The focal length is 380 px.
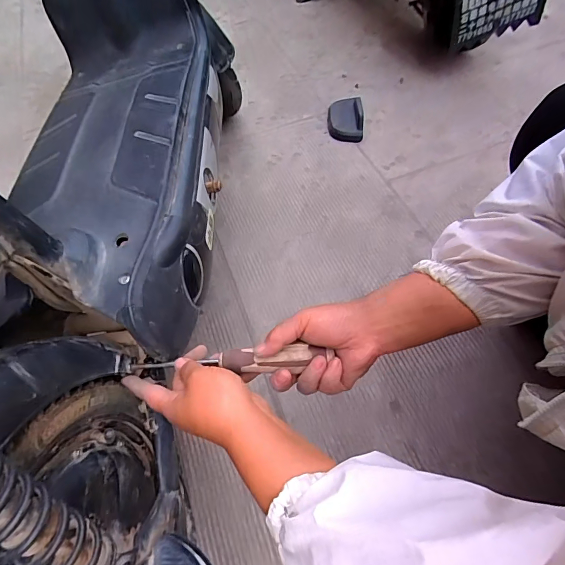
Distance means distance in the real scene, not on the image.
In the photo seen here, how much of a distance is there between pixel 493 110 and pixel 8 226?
107.0 cm

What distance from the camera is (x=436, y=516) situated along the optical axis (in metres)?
0.201

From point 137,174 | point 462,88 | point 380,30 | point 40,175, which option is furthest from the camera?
point 380,30

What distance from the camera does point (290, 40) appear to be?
1.185 m

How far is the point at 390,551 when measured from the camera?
0.192 metres

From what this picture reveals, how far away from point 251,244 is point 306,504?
0.586 meters

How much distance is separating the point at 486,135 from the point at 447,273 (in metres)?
0.739

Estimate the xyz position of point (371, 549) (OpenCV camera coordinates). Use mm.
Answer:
(46, 139, 199)

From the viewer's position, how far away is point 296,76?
1.101 metres

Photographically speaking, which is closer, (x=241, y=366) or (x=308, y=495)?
(x=308, y=495)

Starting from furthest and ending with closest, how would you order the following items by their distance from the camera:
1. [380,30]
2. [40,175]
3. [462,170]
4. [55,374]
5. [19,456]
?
[380,30], [462,170], [40,175], [55,374], [19,456]

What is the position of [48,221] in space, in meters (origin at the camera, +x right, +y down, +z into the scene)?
(-0.253, -0.066, 0.414)

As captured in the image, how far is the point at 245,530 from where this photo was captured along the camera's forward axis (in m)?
0.535

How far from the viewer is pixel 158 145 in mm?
460

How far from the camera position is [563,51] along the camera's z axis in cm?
108.4

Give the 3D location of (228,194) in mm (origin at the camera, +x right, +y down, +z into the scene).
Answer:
(-120, -195, 846)

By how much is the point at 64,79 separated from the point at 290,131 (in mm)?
742

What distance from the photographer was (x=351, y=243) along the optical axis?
76.6 centimetres

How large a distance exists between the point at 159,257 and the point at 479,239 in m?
0.311

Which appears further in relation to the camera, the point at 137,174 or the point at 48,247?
the point at 137,174

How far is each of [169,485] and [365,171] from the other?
2.379ft

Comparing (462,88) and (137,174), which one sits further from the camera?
(462,88)

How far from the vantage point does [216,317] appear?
69.7cm
